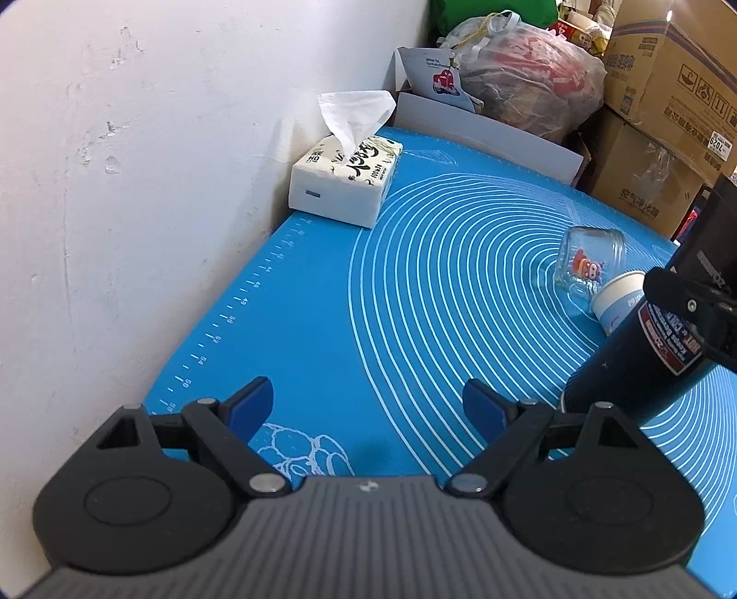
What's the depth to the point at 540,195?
464 mm
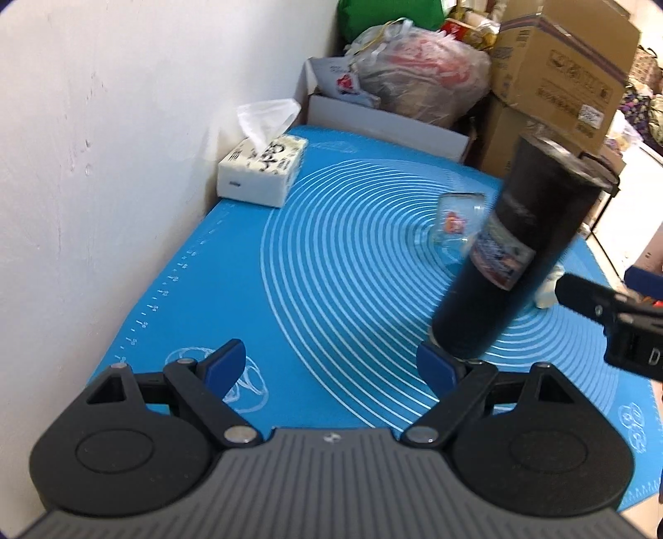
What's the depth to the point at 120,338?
210 mm
